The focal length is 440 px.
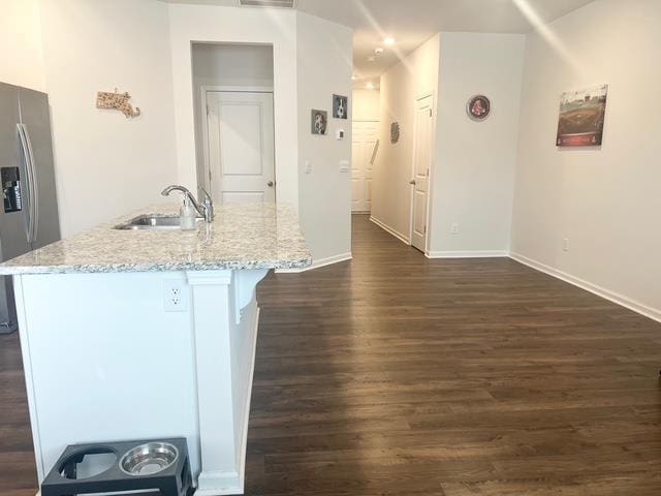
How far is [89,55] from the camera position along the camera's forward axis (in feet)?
12.8

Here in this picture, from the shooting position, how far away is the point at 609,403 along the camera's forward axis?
2.26 meters

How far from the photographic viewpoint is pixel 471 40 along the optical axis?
5191 mm

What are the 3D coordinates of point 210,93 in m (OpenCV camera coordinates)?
(-1.44, -1.85, 5.33)

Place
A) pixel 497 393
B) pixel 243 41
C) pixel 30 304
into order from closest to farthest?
pixel 30 304, pixel 497 393, pixel 243 41

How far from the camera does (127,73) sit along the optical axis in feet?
13.4

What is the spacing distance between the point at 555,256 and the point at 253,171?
3.62 m

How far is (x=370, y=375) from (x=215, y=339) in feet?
4.25

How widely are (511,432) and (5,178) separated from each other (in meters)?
3.51

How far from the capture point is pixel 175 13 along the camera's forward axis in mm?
4266

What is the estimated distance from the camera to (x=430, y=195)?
562 centimetres

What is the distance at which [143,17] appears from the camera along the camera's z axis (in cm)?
411

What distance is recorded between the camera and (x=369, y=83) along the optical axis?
916 centimetres

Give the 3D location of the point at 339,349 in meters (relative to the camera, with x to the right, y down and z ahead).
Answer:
(0.06, 0.66, 2.89)

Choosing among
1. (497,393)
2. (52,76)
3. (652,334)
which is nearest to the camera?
(497,393)

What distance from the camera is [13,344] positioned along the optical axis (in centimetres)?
300

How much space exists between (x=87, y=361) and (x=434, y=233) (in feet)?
15.3

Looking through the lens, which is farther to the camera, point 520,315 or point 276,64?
point 276,64

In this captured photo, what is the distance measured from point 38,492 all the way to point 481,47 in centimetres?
563

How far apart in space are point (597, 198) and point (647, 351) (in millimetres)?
1720

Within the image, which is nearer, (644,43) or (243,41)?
(644,43)

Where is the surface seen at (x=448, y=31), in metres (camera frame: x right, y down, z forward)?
(1.37, -2.50, 5.12)

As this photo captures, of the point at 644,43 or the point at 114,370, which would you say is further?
the point at 644,43
